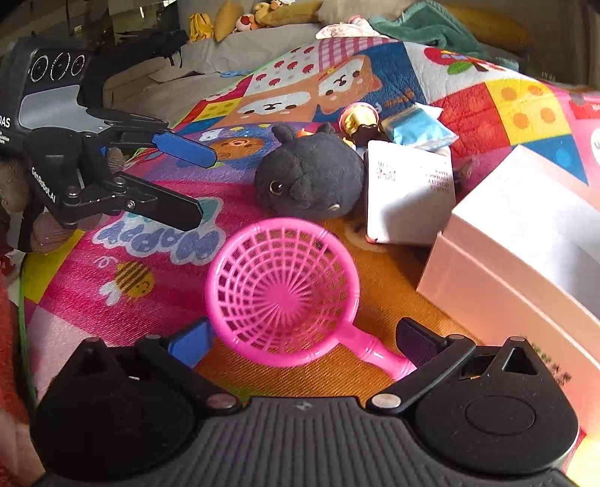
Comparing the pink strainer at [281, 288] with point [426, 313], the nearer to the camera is the pink strainer at [281, 288].
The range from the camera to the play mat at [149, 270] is 0.203 metres.
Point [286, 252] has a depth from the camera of 0.147 metres.
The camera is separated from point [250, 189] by 0.281 metres.
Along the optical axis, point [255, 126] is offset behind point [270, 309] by 0.272 metres.
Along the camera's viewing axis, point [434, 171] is 0.211 metres out.
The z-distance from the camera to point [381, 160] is 0.206 metres.
